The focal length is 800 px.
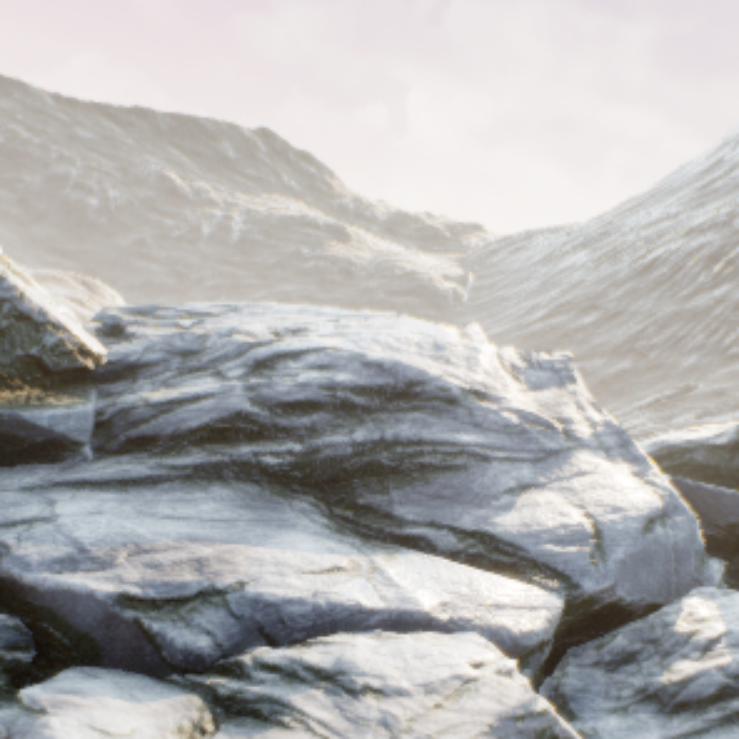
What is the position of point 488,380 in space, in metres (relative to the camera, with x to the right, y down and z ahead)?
(2.98, 0.42, 20.23)

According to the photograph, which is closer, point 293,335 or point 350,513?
point 350,513

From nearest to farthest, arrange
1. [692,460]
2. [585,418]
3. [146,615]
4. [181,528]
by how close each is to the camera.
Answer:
1. [146,615]
2. [181,528]
3. [585,418]
4. [692,460]

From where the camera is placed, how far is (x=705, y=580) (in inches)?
663

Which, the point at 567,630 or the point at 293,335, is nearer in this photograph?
the point at 567,630

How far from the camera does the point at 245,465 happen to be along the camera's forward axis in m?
16.4

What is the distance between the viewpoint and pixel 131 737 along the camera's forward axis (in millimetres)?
8745

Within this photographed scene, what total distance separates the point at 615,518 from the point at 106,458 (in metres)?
10.5

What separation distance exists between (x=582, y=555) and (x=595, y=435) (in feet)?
16.7

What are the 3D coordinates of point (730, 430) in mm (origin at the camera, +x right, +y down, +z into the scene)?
(10564, 1906, 23241)

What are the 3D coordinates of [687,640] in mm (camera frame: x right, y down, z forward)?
(6054, 5149, 14339)

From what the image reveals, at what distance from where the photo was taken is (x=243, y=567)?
41.1 ft

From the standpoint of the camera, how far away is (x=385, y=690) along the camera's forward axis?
920 centimetres

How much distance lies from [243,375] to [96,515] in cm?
562

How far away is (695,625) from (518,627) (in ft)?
15.9

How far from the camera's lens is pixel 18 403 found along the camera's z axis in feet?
55.3

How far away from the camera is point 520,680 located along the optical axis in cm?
1070

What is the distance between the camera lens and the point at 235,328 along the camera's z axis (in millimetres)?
21336

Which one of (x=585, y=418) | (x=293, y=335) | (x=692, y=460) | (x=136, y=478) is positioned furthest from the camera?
(x=692, y=460)

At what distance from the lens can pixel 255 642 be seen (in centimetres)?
1122

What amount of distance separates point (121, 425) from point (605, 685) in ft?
36.7

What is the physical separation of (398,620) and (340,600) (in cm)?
95
